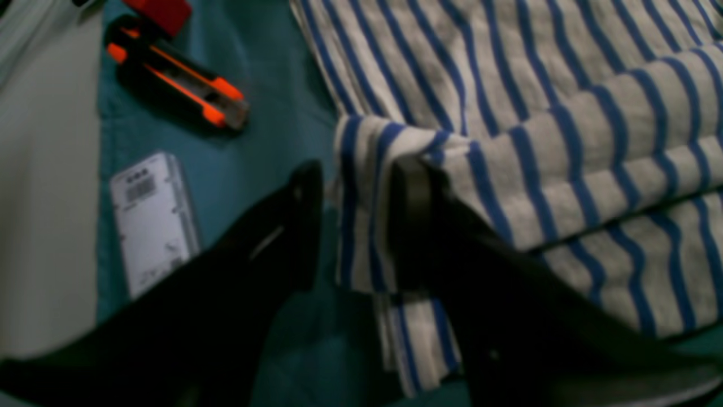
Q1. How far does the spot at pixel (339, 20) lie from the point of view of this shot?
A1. 0.215 m.

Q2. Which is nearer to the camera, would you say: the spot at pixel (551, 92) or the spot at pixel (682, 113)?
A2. The spot at pixel (682, 113).

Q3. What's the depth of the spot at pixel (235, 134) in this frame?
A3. 0.218 m.

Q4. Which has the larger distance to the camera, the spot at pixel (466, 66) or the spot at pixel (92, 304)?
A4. The spot at pixel (92, 304).

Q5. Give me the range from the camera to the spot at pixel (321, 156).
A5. 0.197 m.

